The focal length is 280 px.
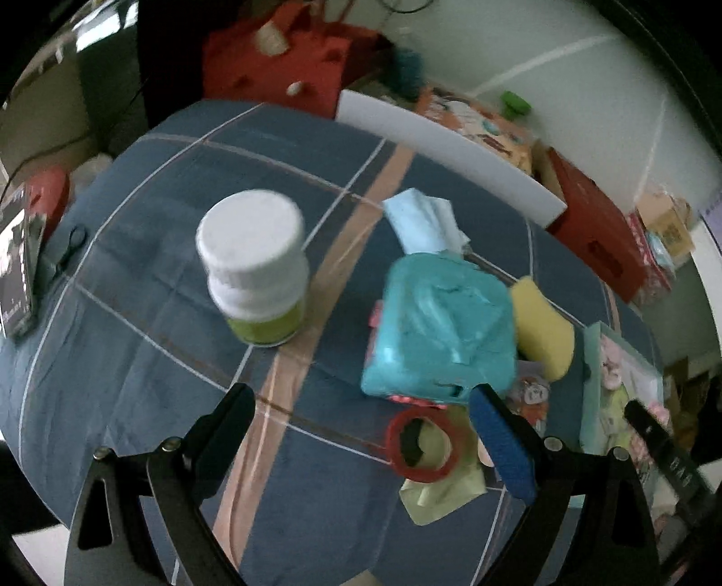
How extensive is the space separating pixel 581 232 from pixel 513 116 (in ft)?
0.971

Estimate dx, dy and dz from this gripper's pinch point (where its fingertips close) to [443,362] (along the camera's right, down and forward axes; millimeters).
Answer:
(39, -11, -7)

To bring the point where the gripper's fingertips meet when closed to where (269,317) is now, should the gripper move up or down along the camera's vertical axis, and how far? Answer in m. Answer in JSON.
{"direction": "up", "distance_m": 0.031}

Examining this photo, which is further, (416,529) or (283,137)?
(283,137)

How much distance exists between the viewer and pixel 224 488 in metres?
0.139

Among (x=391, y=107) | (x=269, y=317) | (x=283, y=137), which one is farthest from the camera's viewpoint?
(x=391, y=107)

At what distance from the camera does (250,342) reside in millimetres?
172

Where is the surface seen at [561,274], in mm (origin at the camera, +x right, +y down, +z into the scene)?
(277, -49, 306)

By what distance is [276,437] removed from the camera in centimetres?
16.3

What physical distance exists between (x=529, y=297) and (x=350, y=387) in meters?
0.180

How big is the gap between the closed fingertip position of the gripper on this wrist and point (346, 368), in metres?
0.065

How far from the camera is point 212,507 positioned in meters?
0.130

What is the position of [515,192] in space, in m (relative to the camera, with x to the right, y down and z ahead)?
(0.242, -0.183, 0.354)

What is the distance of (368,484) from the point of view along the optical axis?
161mm

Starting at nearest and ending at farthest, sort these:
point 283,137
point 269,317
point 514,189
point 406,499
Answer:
point 269,317 → point 406,499 → point 283,137 → point 514,189

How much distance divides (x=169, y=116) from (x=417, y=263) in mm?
440

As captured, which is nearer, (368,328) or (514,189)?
(368,328)

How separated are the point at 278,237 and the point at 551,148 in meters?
0.716

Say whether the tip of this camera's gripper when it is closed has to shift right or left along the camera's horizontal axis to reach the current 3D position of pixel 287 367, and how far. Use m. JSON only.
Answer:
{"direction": "left", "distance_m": 0.049}

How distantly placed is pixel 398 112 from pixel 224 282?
1.183ft

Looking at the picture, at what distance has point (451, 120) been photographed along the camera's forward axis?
1.224 ft

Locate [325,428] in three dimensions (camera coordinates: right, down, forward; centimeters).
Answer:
(-2.3, 7.9, 17.3)

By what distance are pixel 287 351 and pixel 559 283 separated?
0.337 metres

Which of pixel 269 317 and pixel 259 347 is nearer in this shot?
pixel 269 317

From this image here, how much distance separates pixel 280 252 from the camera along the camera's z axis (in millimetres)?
109

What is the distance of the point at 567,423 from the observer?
21.4 cm

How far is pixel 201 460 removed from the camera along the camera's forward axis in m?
0.063
